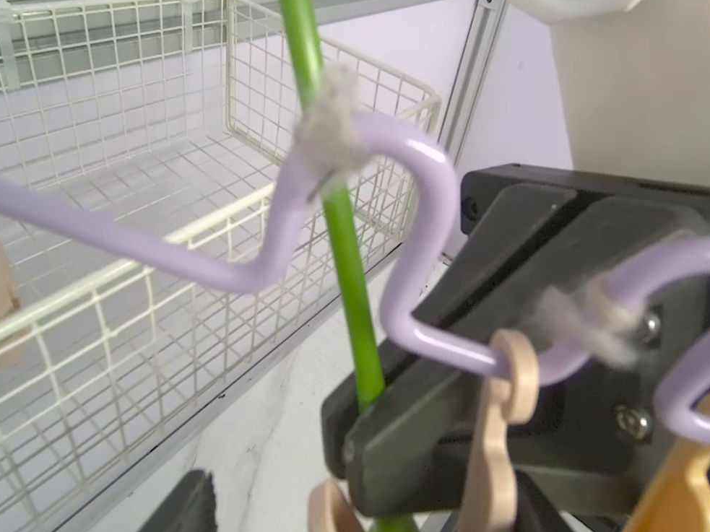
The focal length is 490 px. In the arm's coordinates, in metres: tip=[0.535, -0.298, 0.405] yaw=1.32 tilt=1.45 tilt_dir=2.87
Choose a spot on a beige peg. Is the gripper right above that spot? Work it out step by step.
Beige peg: at (485, 518)
Going straight down, the gripper lands at: (362, 497)
Offset right in the picture ≈ 0.016 m
Offset up in the picture ≈ -0.011 m
Picture right, in the arm's axes = (cos(yaw), sin(yaw)) = (cos(1.32), sin(1.32)) = (0.248, 0.969)
Picture up, in the arm's axes = (-sin(yaw), cos(yaw)) = (-0.969, 0.248)
Move = offset right × picture right + offset up × picture up = 0.016 × (0.248, 0.969) + (-0.011) × (-0.969, 0.248) = (0.015, 0.013) m
Target = tip + move = (0.535, -0.298) + (0.015, 0.013) = (0.550, -0.285) m
Length of the move = √(0.015² + 0.013²) = 0.01985 m
Lined up (within 0.02 m)? 0.01985 < 0.02, so yes
